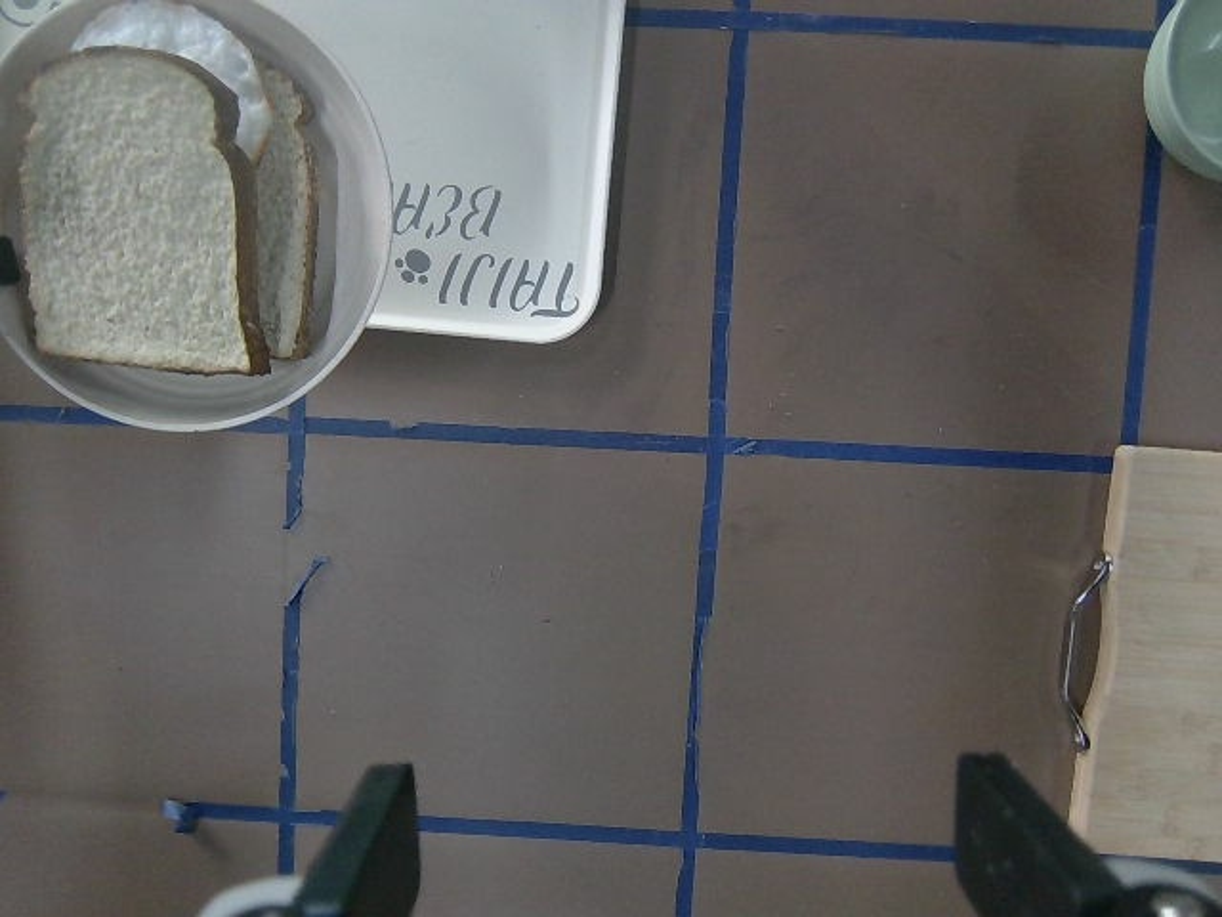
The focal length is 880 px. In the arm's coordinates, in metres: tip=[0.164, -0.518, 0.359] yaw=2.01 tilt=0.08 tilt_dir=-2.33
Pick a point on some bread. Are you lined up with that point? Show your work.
Bread: at (138, 182)
Going straight down, the gripper lands at: (655, 544)
Offset right in the picture ~ -0.217 m
Offset up in the picture ~ 0.173 m
Picture right, in the arm's axes = (cos(yaw), sin(yaw)) = (cos(2.01), sin(2.01)) = (-0.425, 0.905)
Picture up, in the arm's axes = (-sin(yaw), cos(yaw)) = (-0.905, -0.425)
Move = offset right * picture right + offset up * picture up = -0.217 * (-0.425, 0.905) + 0.173 * (-0.905, -0.425) = (-0.064, -0.270) m
Target = tip + move = (0.164, -0.518) + (-0.064, -0.270) = (0.100, -0.788) m
Length of the move = sqrt((-0.064)**2 + (-0.270)**2) = 0.277 m
Lined up (within 0.02 m)? 0.277 >= 0.02, so no
